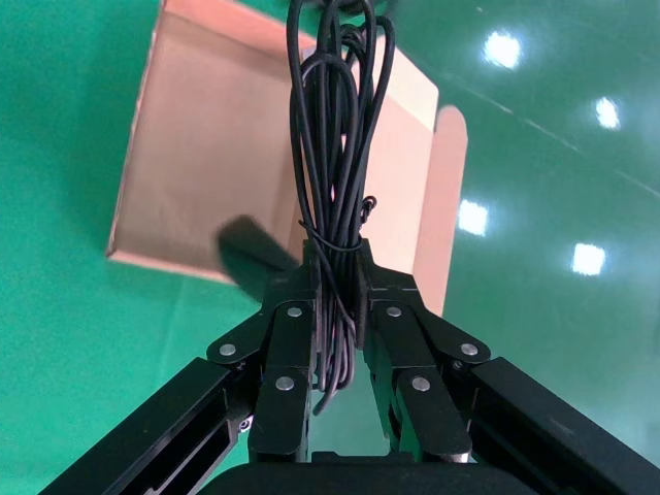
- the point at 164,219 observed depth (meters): 0.390
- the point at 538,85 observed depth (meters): 0.659
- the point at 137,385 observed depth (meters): 0.372
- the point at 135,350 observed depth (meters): 0.374
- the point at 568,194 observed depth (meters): 0.686
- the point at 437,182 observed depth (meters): 0.546
